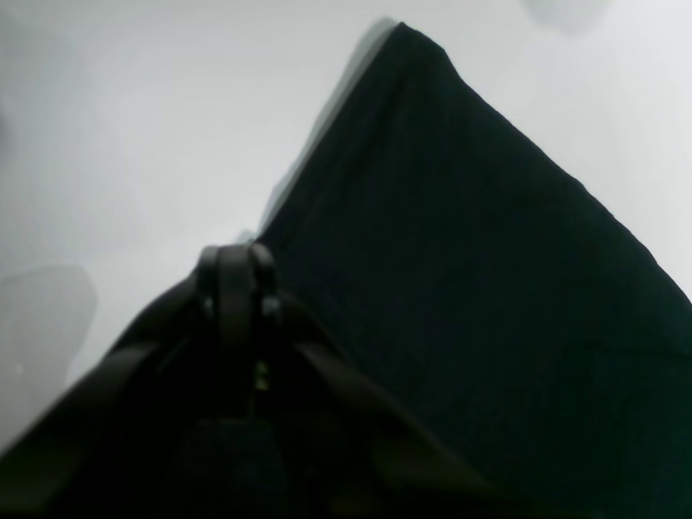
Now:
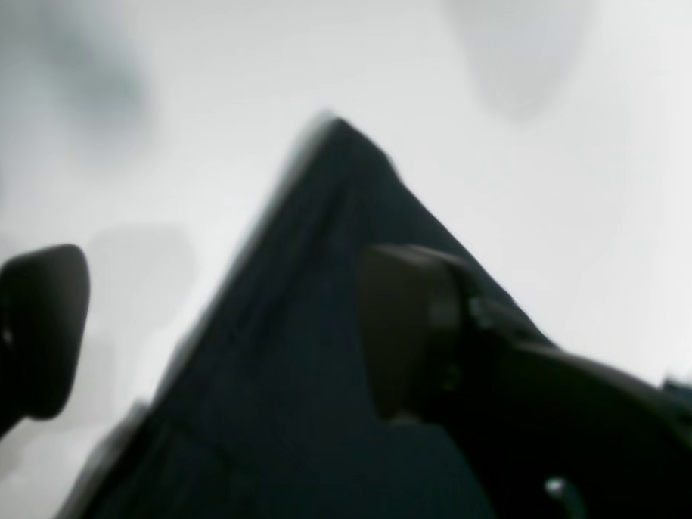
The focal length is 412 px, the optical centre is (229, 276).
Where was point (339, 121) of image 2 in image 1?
[400, 24]
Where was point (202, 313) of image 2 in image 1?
[292, 168]
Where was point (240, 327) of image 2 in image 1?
[323, 183]
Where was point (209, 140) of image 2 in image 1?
[295, 37]
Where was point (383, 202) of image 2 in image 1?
[441, 89]
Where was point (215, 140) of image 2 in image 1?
[299, 37]
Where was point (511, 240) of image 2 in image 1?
[570, 130]
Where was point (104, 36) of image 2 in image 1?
out of view
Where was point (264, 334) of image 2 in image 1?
[343, 191]
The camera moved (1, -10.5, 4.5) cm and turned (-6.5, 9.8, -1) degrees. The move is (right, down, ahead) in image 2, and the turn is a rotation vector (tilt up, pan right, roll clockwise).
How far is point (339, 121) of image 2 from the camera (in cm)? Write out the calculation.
In image 1: (400, 24)
Lens distortion: small
Corrected for the turn = (400, 24) rotated by (6.5, -9.8, 1) degrees = (337, -26)
Disparity in y = -26 - 121 = -147 px
Pixels from centre = -26 - 276 = -302 px
Depth = (focal length · move down - pixels from centre · move ahead) / disparity = (412 · (-10.5) - (-302) · 4.5) / (-147) = (-4326 - (-1359)) / (-147) = -2967 / (-147) = 20.2 cm
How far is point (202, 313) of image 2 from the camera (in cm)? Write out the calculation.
In image 1: (292, 168)
Lens distortion: small
Corrected for the turn = (292, 168) rotated by (6.5, -9.8, 1) degrees = (224, 118)
Disparity in y = 118 - 313 = -195 px
Pixels from centre = 118 - 276 = -158 px
Depth = (focal length · move down - pixels from centre · move ahead) / disparity = (412 · (-10.5) - (-158) · 4.5) / (-195) = (-4326 - (-711)) / (-195) = -3615 / (-195) = 18.5 cm
